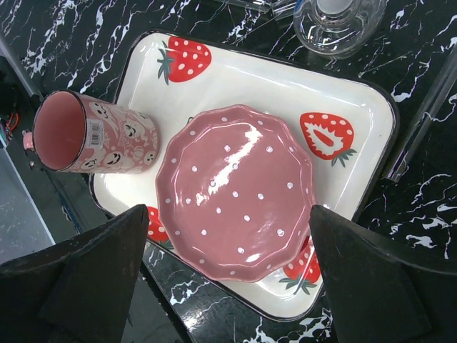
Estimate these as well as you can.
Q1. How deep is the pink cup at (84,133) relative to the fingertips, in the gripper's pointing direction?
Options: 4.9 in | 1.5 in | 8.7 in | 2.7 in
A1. 4.9 in

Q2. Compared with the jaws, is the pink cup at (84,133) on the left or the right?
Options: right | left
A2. left

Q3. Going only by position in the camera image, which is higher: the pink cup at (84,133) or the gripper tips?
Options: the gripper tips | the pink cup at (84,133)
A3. the pink cup at (84,133)

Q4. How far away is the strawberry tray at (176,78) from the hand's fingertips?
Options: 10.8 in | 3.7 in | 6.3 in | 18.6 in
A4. 10.8 in

